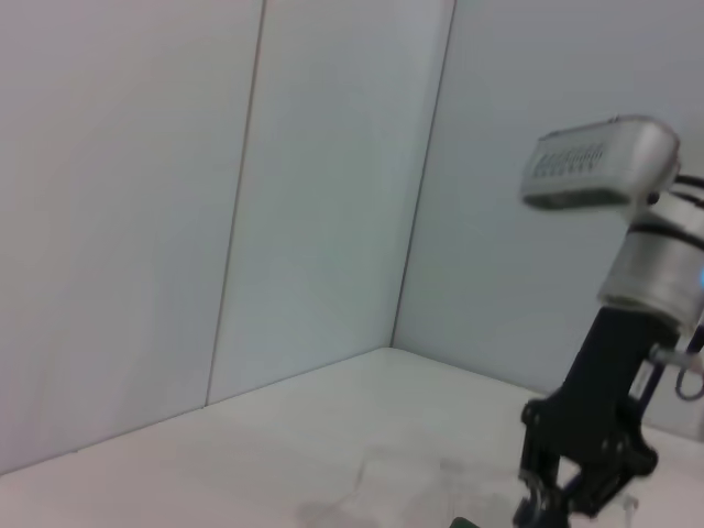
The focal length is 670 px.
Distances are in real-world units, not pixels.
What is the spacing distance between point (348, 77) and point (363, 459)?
15.36 inches

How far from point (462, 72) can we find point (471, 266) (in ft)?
0.872

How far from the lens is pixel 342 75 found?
2.302 ft

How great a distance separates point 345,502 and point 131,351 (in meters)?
0.201

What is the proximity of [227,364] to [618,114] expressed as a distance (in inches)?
21.86

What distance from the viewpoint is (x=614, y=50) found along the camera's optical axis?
821 mm

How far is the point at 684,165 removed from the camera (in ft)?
2.594

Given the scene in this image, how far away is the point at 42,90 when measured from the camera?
16.00 inches

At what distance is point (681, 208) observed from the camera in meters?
0.373

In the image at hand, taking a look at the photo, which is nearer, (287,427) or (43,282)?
(43,282)

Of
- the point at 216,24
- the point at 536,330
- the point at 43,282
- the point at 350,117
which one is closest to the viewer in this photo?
the point at 43,282

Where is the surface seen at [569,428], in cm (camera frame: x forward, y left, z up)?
(38.2, -12.7, -9.2)

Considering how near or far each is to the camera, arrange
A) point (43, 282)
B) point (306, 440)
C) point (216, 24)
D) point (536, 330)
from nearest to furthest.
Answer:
1. point (43, 282)
2. point (216, 24)
3. point (306, 440)
4. point (536, 330)

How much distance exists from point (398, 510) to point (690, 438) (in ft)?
1.545

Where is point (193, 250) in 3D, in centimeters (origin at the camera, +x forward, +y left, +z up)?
(56.0, 12.7, 1.4)

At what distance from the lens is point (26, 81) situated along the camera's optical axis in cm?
39.5

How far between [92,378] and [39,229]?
0.421ft

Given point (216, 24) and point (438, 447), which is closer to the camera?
point (216, 24)

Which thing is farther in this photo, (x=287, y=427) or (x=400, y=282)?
(x=400, y=282)

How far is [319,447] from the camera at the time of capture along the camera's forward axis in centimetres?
58.5

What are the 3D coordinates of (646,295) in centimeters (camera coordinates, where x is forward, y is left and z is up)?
(37.5, -16.7, -1.6)

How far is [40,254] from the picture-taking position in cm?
43.5

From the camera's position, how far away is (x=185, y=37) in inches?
19.55
